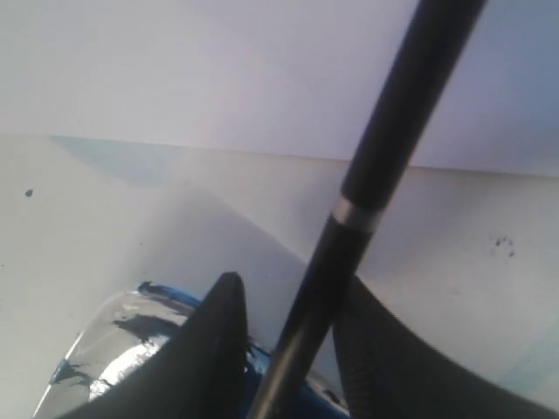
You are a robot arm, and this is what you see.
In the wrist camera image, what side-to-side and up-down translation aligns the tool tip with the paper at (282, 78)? 0.0 in to the left; 2.4 in up.
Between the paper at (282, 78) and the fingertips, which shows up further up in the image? The paper at (282, 78).
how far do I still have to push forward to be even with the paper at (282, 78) 1.1 in.
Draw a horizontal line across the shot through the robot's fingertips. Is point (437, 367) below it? Yes.
